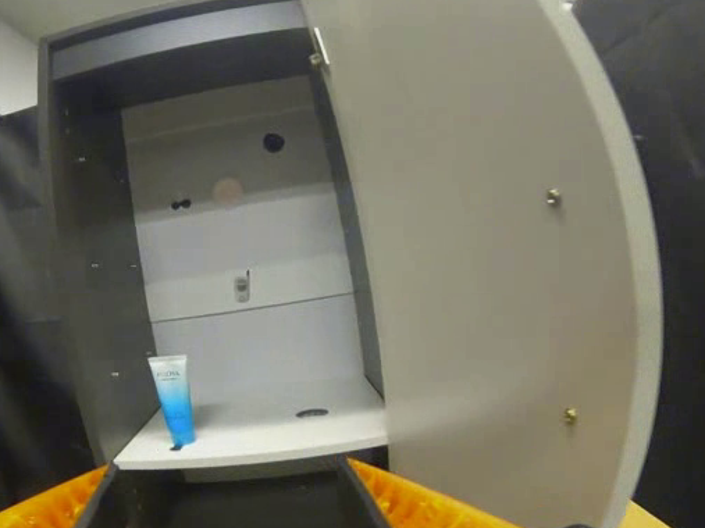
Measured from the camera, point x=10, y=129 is 1079 mm away.
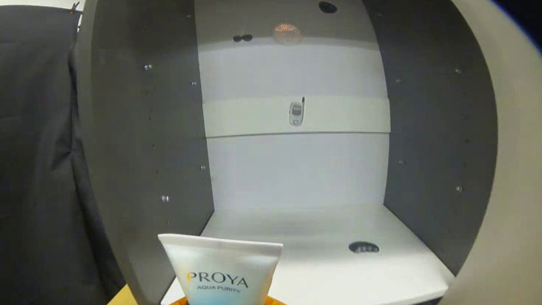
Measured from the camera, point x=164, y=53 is 264 mm away.
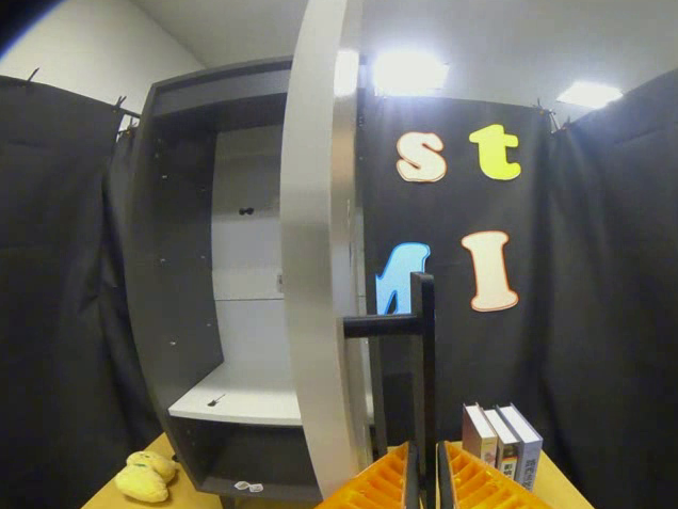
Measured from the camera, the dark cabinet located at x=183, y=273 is 644 mm away.
